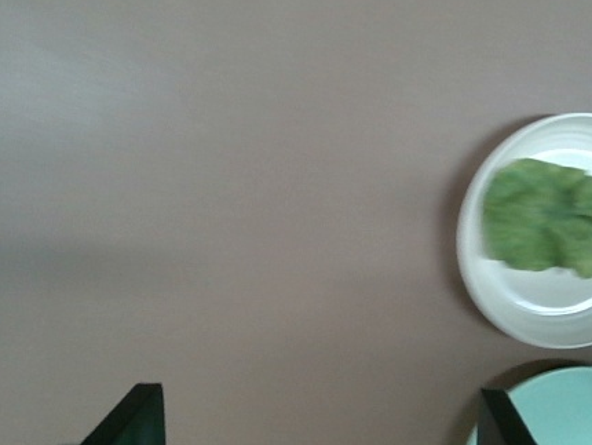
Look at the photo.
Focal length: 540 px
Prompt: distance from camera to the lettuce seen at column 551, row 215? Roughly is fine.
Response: About 0.42 m from the camera.

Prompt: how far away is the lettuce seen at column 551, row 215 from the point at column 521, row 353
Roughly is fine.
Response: About 0.13 m apart.

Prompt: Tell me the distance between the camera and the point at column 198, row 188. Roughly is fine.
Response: Close to 0.43 m.

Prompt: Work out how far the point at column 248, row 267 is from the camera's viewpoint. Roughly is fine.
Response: The point at column 248, row 267 sits about 0.44 m away.

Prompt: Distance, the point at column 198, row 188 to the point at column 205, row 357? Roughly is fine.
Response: That's roughly 0.14 m.

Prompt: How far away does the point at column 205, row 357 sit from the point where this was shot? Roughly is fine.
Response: Depth: 0.45 m.

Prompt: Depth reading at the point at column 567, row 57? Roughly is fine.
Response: Depth: 0.42 m.

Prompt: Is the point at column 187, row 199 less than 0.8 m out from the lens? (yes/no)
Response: Yes.

